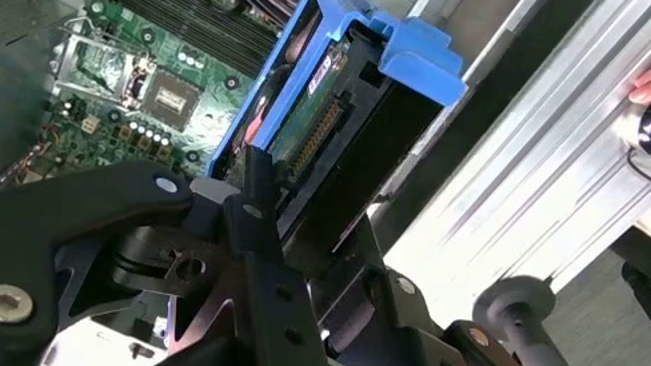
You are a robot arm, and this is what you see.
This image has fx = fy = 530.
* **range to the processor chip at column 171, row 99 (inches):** 17.2
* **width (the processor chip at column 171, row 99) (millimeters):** 40
